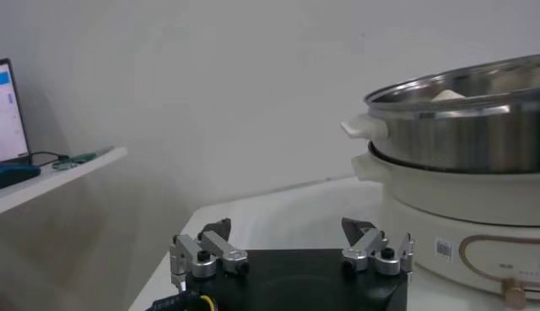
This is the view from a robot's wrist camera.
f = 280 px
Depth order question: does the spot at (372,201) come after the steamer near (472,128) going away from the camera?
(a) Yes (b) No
(a) Yes
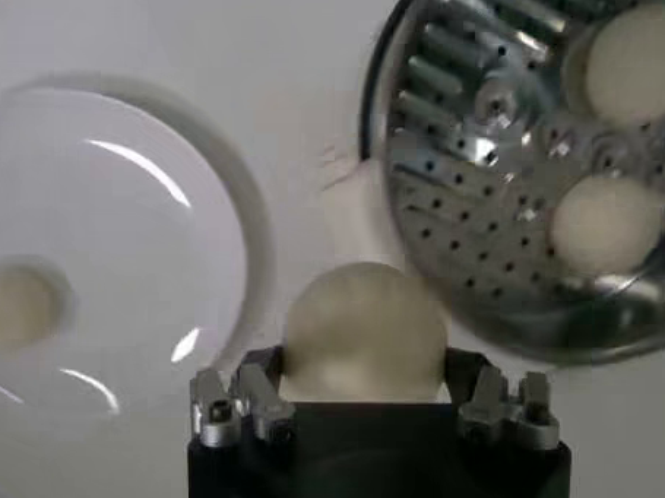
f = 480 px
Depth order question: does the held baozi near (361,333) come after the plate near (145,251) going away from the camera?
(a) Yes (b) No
(b) No
